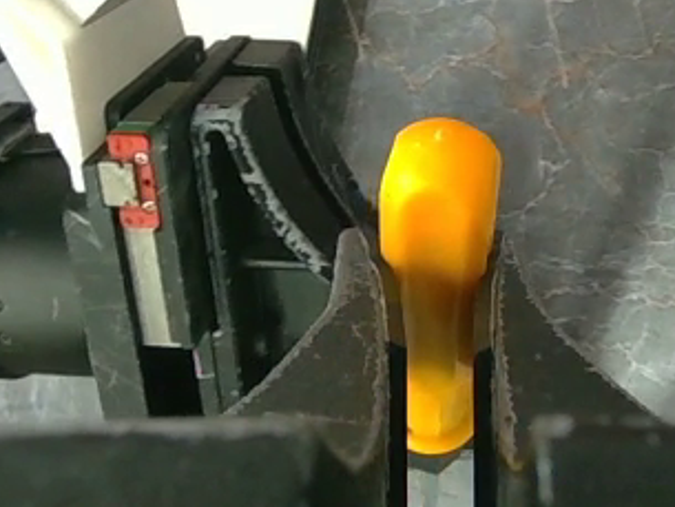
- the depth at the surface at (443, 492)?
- approx. 257 millimeters
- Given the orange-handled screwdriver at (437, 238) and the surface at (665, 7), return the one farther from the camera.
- the surface at (665, 7)
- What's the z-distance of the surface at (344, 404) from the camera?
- approx. 87 millimeters
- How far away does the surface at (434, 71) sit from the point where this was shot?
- approx. 277 millimeters
